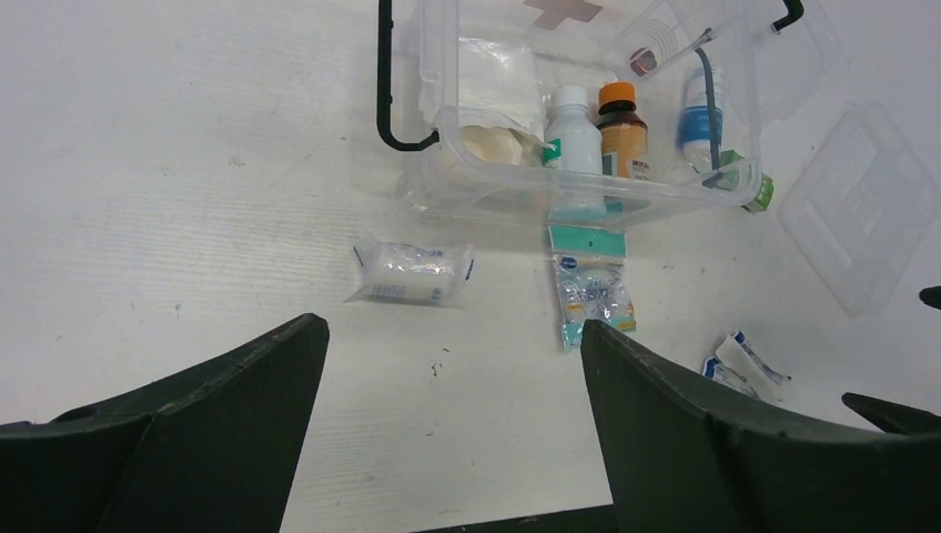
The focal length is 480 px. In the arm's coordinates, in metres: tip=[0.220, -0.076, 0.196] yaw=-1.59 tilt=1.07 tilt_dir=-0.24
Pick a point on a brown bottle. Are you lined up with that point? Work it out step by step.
Brown bottle: pixel (621, 127)
Going straight down, the gripper lands at: (358, 334)
Gap right in the picture ≈ 0.187 m
Gap up in the picture ≈ 0.161 m
Picture right, in the arm's axes = (cos(yaw), sin(yaw)) = (cos(-1.59), sin(-1.59)) = (-0.019, -1.000)
Picture up, in the arm's axes = (-sin(yaw), cos(yaw)) = (1.000, -0.019)
Move = gap right × picture right + gap up × picture up = 0.187 × (-0.019, -1.000) + 0.161 × (1.000, -0.019) = (0.157, -0.190) m
Target = tip + move = (0.220, -0.076) + (0.157, -0.190) = (0.377, -0.266) m
Length of the move = √(0.157² + (-0.190)²) = 0.246 m
Lined up (within 0.02 m)? 0.246 ≥ 0.02, so no
